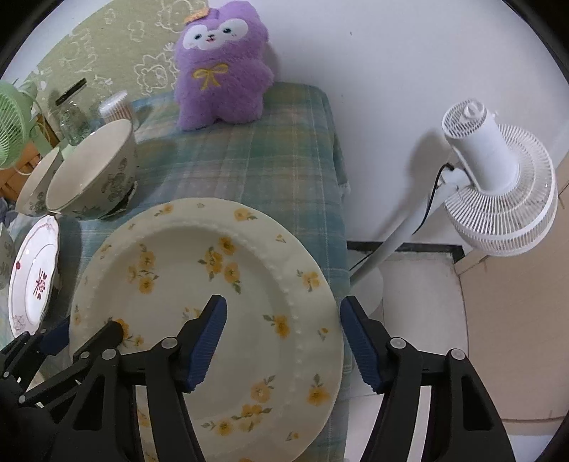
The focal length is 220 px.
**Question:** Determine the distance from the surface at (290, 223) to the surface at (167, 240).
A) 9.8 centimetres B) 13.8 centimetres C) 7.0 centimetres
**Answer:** A

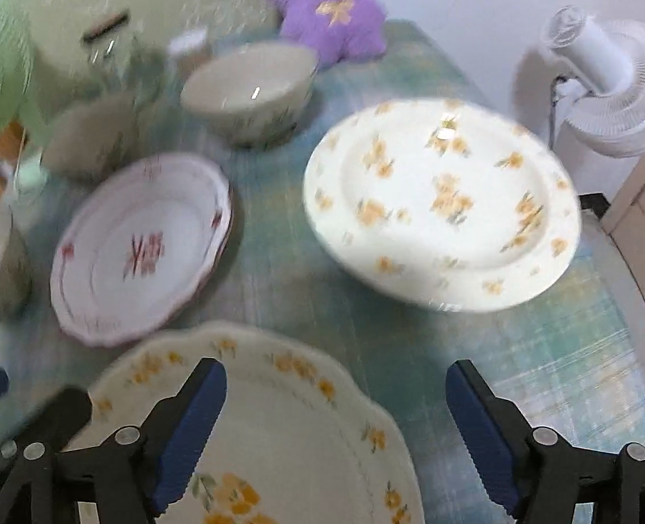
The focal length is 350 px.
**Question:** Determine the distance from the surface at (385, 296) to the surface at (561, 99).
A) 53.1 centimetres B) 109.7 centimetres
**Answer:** A

